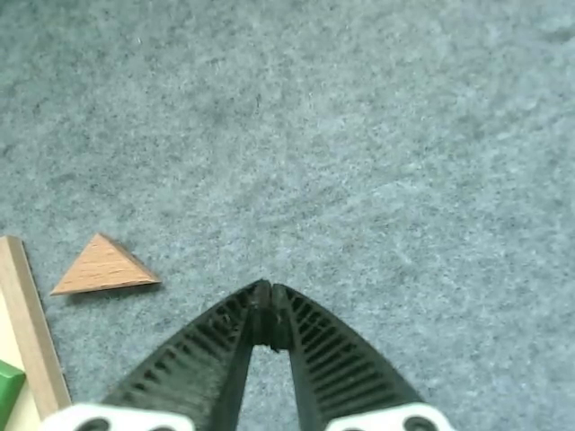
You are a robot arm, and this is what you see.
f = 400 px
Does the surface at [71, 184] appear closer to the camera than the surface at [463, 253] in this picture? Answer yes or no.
No

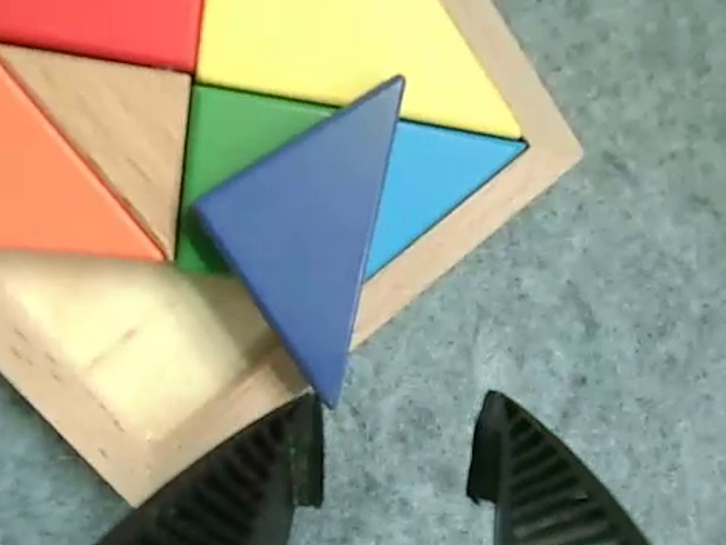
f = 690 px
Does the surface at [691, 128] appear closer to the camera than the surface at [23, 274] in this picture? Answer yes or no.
No

